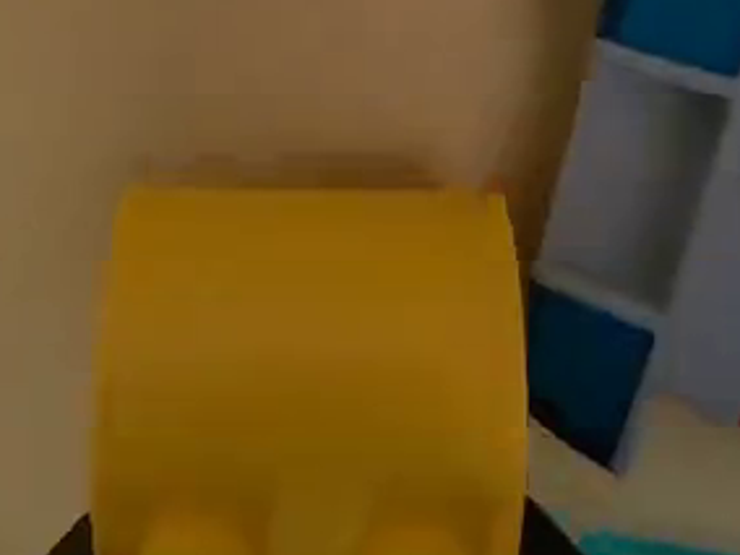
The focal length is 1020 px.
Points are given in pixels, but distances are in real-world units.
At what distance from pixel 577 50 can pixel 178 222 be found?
0.04 m

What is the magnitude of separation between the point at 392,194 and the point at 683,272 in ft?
0.08

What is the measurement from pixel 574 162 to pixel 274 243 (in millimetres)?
24

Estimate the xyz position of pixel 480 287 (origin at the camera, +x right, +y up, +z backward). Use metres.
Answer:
(0.008, -0.001, -0.078)

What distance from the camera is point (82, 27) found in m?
0.09

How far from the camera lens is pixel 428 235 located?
81 mm

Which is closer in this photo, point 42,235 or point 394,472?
point 394,472

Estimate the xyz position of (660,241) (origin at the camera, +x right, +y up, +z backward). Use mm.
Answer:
(22, 3, -77)

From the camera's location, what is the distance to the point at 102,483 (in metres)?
0.08

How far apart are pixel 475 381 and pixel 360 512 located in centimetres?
1.3

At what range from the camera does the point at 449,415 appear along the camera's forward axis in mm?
75

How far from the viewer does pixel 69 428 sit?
0.346 ft

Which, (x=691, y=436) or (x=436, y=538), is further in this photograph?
(x=691, y=436)

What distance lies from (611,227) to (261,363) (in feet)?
0.09

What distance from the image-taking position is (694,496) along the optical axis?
0.11 m

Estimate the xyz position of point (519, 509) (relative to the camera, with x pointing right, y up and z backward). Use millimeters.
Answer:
(11, -17, -76)

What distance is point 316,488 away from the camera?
0.247 ft

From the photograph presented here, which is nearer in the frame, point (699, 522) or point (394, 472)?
point (394, 472)

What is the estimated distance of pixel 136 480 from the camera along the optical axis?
0.247 feet

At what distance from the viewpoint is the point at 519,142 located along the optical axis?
0.09 metres

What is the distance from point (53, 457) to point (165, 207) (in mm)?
38
